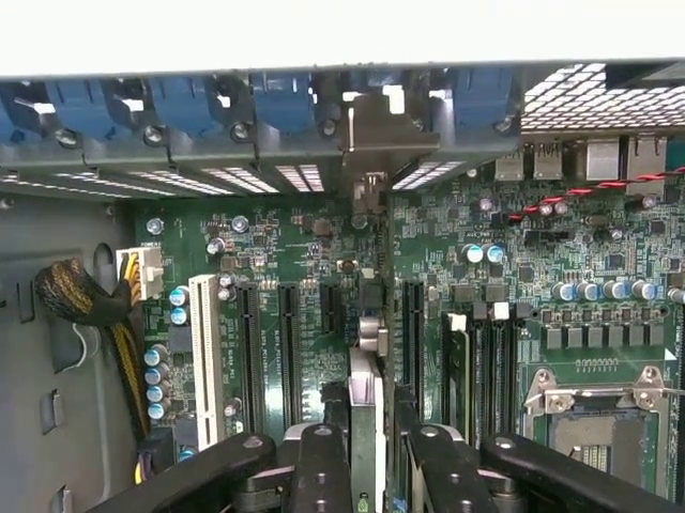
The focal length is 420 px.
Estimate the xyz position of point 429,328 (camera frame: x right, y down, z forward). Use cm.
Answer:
(4.4, 3.4, 21.1)

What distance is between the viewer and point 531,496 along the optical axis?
91 mm

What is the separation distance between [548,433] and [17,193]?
253mm

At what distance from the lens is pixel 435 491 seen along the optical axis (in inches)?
3.02

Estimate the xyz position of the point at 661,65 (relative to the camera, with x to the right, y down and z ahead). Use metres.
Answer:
(0.052, -0.032, 0.068)

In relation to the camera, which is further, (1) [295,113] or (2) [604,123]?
(2) [604,123]

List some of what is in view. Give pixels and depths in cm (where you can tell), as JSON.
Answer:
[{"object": "gpu", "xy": [364, 379]}, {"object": "motherboard", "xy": [311, 245], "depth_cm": 20.8}]

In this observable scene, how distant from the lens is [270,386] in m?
0.21

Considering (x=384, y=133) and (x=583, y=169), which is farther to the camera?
(x=583, y=169)

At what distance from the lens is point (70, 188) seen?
13.8cm

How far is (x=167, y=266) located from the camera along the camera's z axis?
0.21m

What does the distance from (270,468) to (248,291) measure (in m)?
0.11

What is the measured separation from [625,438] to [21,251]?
0.927ft

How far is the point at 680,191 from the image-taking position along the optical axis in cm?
20.8

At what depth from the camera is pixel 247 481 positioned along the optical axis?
0.09m

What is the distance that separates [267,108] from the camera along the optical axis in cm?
8.5

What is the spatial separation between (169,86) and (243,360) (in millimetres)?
155
